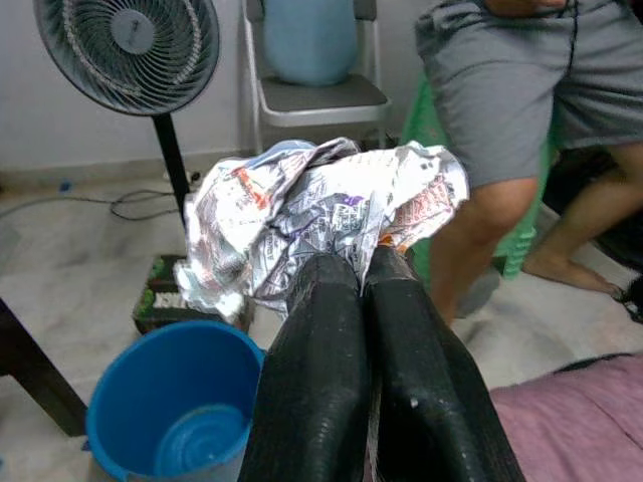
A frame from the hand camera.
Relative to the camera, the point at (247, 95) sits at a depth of 144.0 cm.
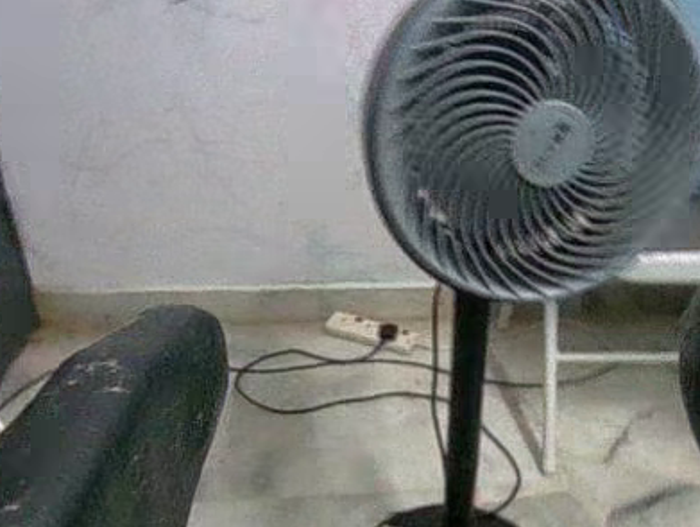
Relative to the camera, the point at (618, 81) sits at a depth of 53.2 cm.
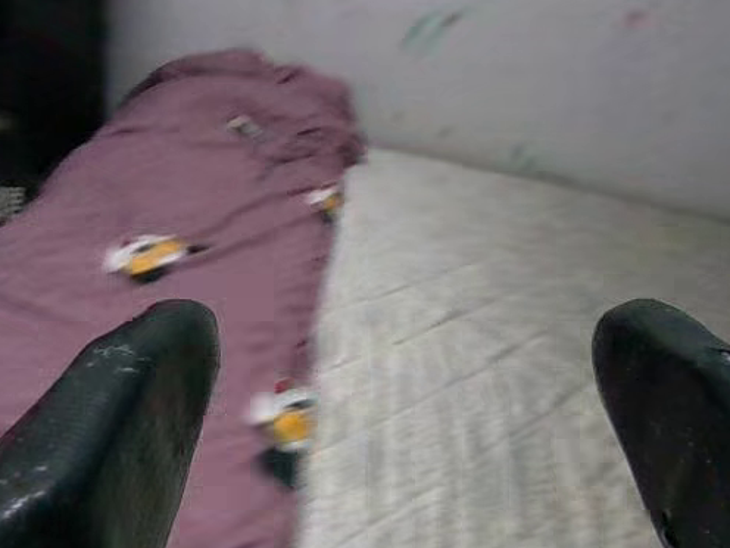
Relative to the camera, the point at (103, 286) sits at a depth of 71.2 cm.
